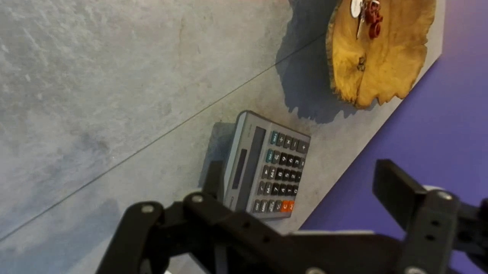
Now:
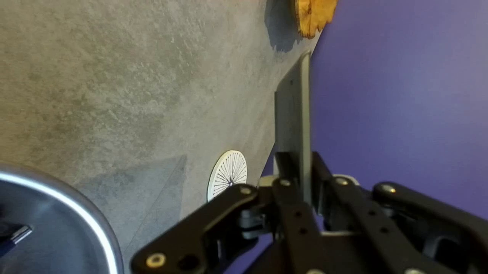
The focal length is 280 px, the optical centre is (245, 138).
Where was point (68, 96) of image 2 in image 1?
out of view
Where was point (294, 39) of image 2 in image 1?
[337, 109]
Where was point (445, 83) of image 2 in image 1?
out of view
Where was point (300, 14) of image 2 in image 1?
[337, 63]
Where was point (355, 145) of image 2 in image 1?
out of view
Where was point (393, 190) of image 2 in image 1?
on the gripper
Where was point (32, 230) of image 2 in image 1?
out of view
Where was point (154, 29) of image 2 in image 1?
out of view
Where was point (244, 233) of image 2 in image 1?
on the gripper
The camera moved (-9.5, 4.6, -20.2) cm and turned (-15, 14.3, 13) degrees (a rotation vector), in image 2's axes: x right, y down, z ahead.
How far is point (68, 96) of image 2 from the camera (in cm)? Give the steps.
Match in image 1: out of view, so can't triangulate
Estimated depth ≈ 20.2 cm
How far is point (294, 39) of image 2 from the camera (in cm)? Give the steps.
Match in image 1: (337, 109)
Lens distortion: small
With the camera's turn undone = (337, 109) rotated by (15, -14.3, -13) degrees = (251, 21)
Parallax in x = 251 − 294 = -43 px
Pixels from centre = 251 − 245 = 6 px
Depth = (focal length × move right − pixels from centre × move ahead) / parallax = (280 × (-9.5) − 6 × (-20.2)) / (-43) = (-2660 − (-121.2)) / (-43) = -2538.8 / (-43) = 59.0 cm
